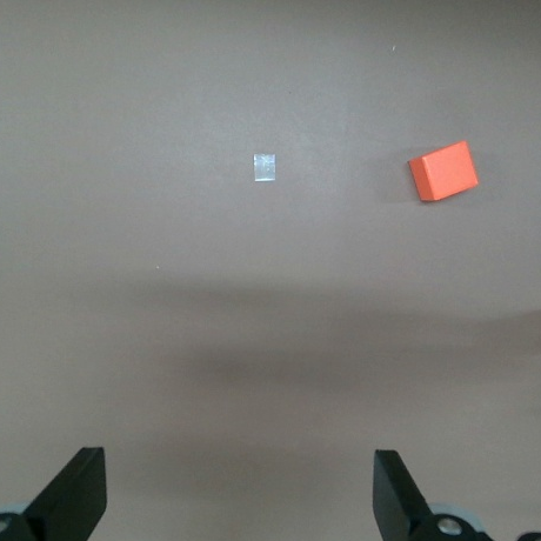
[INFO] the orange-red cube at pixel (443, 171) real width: 6 centimeters.
